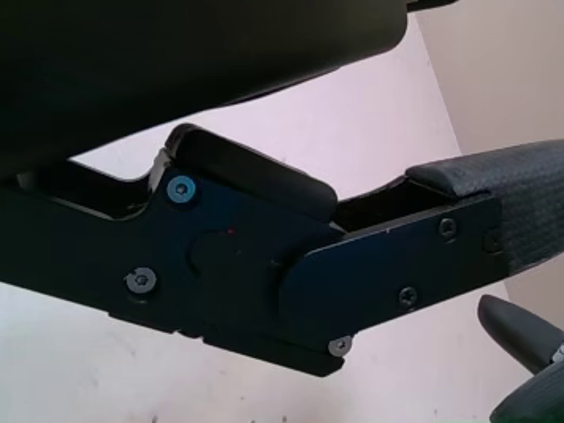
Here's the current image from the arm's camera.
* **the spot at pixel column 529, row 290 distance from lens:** 28.5 inches.
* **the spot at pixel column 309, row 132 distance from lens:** 15.9 inches.
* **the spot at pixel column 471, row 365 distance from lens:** 21.3 inches.
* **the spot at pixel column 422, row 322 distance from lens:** 18.5 inches.
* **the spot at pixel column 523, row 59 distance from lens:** 25.3 inches.
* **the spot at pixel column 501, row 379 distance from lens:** 23.6 inches.
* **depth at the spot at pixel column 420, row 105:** 24.3 inches.
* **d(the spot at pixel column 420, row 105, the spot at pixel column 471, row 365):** 10.1 inches.
